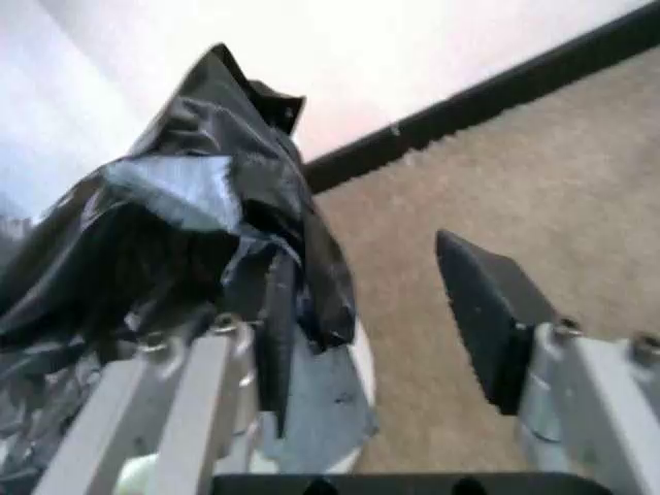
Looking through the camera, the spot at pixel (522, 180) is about 42.2cm away.
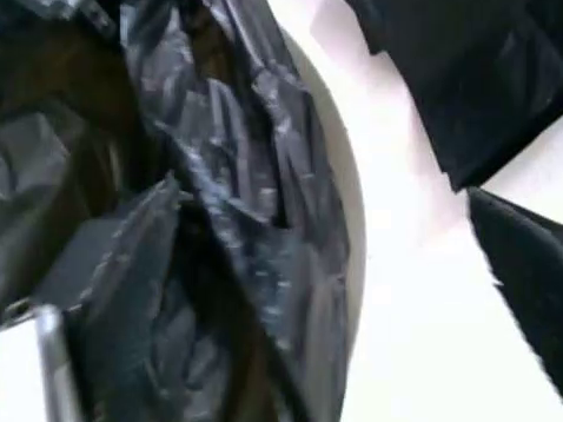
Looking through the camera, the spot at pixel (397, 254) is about 50.5cm away.
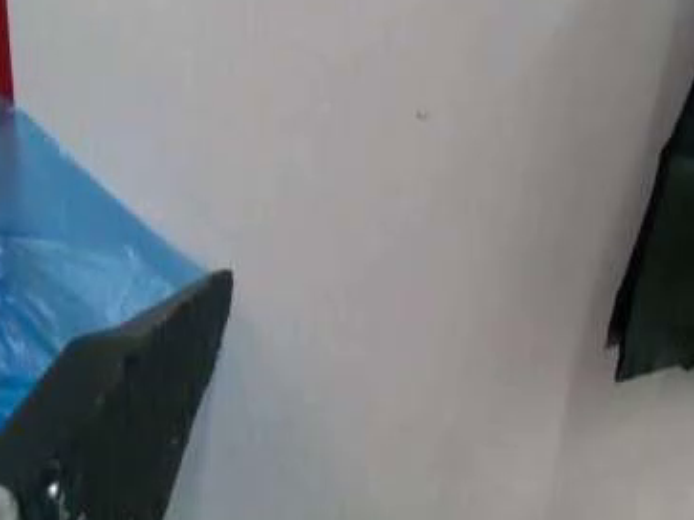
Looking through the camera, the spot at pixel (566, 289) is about 45.2cm away.
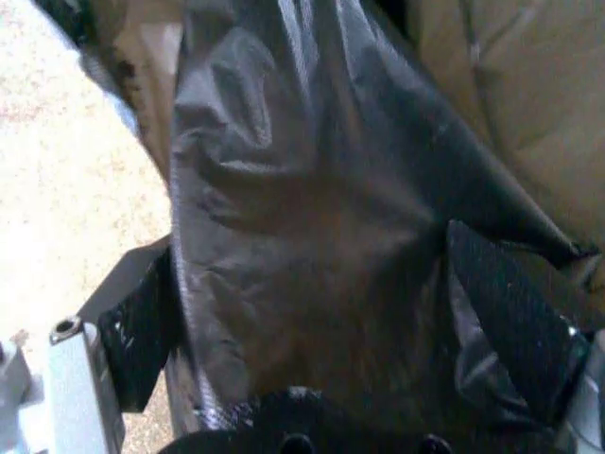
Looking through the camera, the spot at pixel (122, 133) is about 33.6cm away.
